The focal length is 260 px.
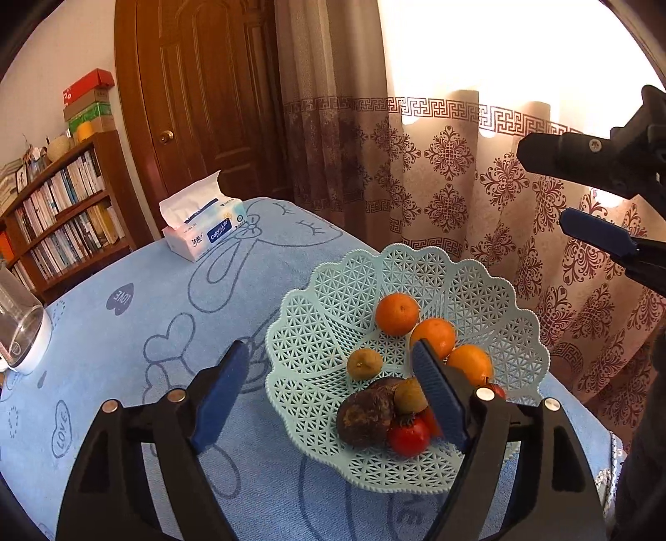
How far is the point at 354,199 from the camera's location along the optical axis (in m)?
0.98

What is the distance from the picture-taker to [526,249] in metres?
0.42

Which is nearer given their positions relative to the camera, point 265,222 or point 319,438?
point 319,438

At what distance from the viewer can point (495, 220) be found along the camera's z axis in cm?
43.2

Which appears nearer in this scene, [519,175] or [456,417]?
[456,417]

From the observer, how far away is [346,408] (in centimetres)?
15.0

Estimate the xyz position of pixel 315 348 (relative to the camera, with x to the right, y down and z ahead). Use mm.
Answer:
(-13, 62, 209)

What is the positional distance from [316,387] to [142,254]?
1.421 ft

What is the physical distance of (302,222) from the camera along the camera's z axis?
1.359 ft

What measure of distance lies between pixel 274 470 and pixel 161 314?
0.773 feet

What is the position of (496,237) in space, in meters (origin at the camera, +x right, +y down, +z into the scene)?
(0.367, -0.082, 0.478)

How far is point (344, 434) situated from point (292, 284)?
0.19m

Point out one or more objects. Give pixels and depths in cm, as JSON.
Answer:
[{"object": "small yellow-brown round fruit", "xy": [364, 363], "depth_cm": 18.7}, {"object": "light-blue cartoon-print tablecloth", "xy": [137, 333], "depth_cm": 24.9}, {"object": "pale-green lattice plastic fruit basket", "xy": [333, 304], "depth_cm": 23.6}]

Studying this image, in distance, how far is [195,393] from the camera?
67mm

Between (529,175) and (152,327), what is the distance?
69.3cm

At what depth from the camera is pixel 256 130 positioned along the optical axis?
1.09m

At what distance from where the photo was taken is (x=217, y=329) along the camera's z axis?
0.830 feet

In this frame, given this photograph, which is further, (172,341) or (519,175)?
(519,175)
